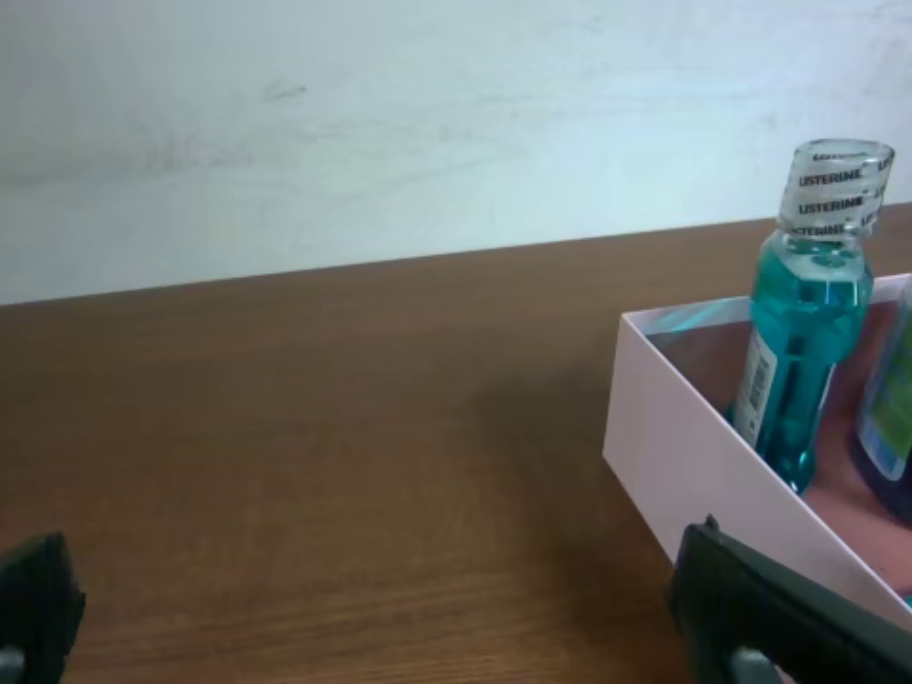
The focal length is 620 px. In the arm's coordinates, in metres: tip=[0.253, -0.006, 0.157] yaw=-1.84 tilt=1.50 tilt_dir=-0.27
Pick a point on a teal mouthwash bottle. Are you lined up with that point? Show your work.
Teal mouthwash bottle: pixel (810, 295)
Spot straight below the gripper: below the picture
Offset right in the picture ≈ 0.165 m
Offset up in the picture ≈ 0.150 m
Picture right, in the arm's axes = (cos(yaw), sin(yaw)) = (cos(-1.84), sin(-1.84)) = (-0.266, -0.964)
Picture up, in the arm's axes = (-sin(yaw), cos(yaw)) = (0.964, -0.266)
Move = offset right × picture right + offset up × picture up = 0.165 × (-0.266, -0.964) + 0.150 × (0.964, -0.266) = (0.101, -0.199) m
Goal = tip + move = (0.253, -0.006) + (0.101, -0.199) = (0.354, -0.205) m
Distance to move = √(0.101² + (-0.199)²) = 0.223 m
Lined up (within 0.02 m)? 0.223 ≥ 0.02, so no
